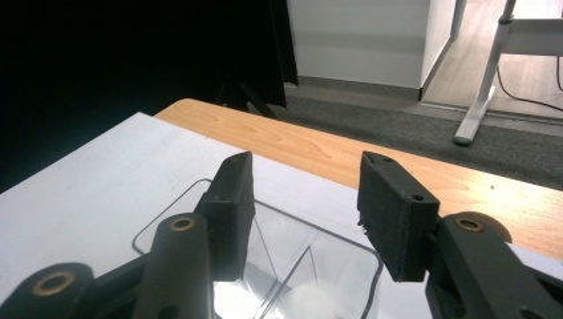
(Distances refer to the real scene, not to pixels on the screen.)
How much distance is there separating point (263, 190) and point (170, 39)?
1018 mm

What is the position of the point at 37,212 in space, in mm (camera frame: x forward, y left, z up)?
(365, 310, -67)

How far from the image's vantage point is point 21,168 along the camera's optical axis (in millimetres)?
792

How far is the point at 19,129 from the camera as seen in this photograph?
77.1 cm

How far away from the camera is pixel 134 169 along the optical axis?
40.0cm

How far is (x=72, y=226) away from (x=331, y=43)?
1.590 m

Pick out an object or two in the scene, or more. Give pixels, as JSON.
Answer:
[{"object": "box", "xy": [286, 265]}]

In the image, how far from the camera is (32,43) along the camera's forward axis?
754 millimetres

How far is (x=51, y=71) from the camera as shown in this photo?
2.631ft

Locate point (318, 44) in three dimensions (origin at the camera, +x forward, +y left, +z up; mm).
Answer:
(1690, -217, 672)

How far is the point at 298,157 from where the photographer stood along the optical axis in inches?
15.43

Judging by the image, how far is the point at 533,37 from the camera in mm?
1165

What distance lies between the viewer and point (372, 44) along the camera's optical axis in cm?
151.3

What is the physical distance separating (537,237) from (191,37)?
4.143 feet

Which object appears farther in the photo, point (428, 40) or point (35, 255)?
point (428, 40)

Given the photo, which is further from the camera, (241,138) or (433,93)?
(433,93)

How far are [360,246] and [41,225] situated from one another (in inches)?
14.59
